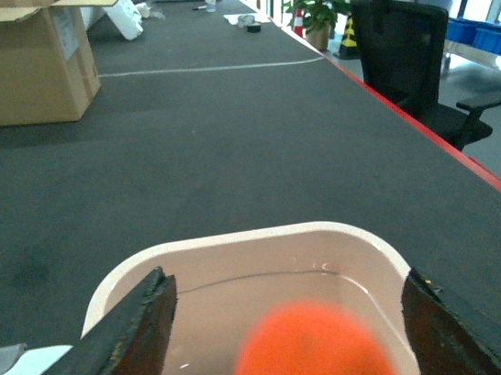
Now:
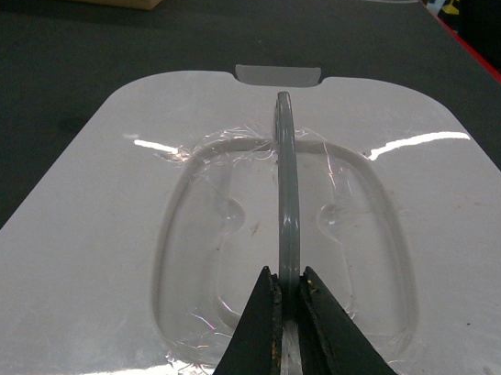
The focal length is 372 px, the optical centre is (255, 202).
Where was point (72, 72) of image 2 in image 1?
[14, 212]
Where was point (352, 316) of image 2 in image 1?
out of view
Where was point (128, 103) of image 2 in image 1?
hidden
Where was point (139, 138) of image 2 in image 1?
hidden
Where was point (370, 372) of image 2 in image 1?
on the gripper
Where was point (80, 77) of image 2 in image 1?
[23, 215]
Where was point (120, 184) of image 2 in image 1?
out of view
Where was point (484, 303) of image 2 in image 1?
out of view
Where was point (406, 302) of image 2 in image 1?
out of view
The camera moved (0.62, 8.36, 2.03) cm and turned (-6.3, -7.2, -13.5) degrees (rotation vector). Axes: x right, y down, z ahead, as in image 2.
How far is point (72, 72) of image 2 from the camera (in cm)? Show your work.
In image 1: (14, 212)
Lens distortion: small
With the camera's turn undone = (14, 212) rotated by (6.3, 7.2, 13.5) degrees = (82, 124)
Disparity in y = 124 - 72 = 52 px
Pixels from centre = 124 - 202 = -78 px
Depth = (focal length * move down - pixels from centre * move ahead) / disparity = (372 * 8.36 - (-78) * 2.03) / 52 = (3109.92 - (-158.34)) / 52 = 3268.26 / 52 = 62.9 cm
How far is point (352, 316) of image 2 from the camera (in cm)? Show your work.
In image 1: out of view, so can't triangulate
Depth: about 12.5 cm
